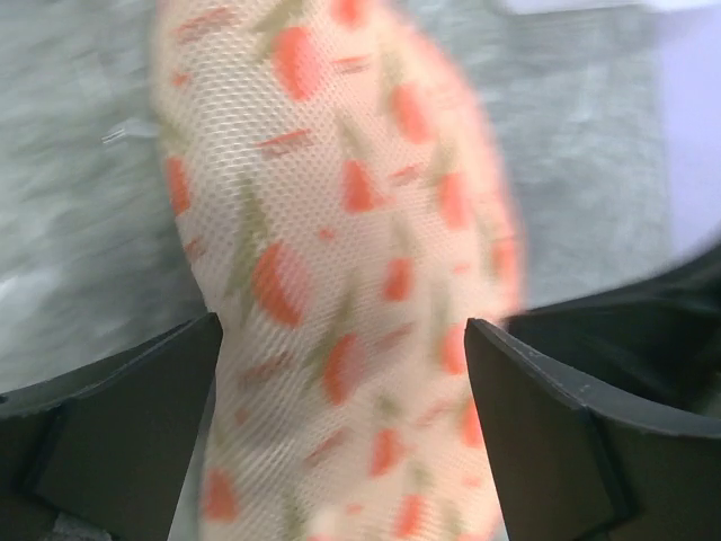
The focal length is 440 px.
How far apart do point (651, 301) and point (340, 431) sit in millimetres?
141

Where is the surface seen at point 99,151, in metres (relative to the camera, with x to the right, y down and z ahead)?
(-0.100, -0.047, 0.168)

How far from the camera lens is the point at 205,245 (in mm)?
152

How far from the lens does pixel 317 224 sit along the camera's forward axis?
16.7 cm

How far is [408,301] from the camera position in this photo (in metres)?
0.198

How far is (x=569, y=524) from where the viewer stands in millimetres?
77

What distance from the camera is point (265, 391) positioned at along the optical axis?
157 millimetres

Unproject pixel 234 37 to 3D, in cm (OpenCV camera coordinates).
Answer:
(-4.4, -8.4, 15.6)

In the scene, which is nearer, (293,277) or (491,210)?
(293,277)

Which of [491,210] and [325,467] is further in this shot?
[491,210]

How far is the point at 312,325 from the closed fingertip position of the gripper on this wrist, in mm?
18

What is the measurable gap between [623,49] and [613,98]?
0.060 meters

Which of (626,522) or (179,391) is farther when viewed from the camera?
(179,391)

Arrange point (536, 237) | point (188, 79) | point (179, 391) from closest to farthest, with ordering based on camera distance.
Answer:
1. point (179, 391)
2. point (188, 79)
3. point (536, 237)

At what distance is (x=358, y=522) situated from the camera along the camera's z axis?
191mm

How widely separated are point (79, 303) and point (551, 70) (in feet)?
1.251

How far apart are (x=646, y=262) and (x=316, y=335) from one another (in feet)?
1.599

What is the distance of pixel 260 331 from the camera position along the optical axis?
154 mm

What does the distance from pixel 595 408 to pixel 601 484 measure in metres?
0.013

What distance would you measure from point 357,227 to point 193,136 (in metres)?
0.069

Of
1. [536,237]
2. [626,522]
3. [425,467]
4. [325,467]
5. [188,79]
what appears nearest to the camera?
[626,522]

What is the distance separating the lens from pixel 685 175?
553 mm

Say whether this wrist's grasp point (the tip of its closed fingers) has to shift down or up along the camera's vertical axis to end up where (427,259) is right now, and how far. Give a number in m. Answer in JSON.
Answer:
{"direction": "up", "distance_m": 0.024}

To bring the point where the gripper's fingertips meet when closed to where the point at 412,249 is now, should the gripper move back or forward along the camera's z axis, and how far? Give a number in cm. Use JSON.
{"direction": "forward", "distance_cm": 5.1}

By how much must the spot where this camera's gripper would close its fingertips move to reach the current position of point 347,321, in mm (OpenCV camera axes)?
(1, 2, 26)

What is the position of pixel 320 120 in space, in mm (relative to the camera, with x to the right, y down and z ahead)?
(-15, -60, 172)

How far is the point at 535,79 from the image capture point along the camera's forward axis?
35.3 cm
